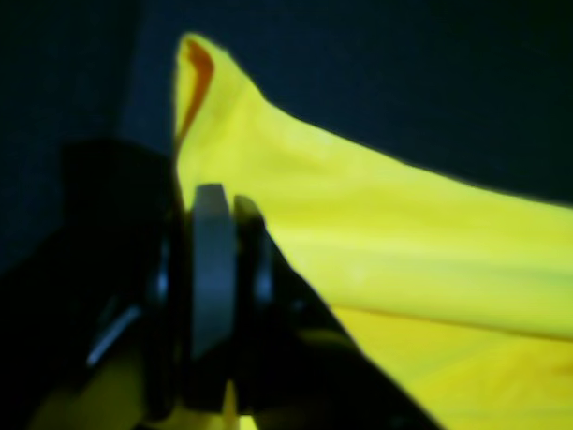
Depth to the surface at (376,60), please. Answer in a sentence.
The distance between the lens and the surface at (376,60) is 243 mm.
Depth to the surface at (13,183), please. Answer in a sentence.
The distance between the lens and the surface at (13,183) is 165 mm.
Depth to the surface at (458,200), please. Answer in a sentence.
The distance between the lens and the surface at (458,200) is 215 mm.
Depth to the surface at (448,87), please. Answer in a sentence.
The distance between the lens and the surface at (448,87) is 250 mm.
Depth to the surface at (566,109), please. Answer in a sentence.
The distance between the lens and the surface at (566,109) is 269 mm.
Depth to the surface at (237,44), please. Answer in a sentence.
The distance between the lens and the surface at (237,44) is 221 mm.
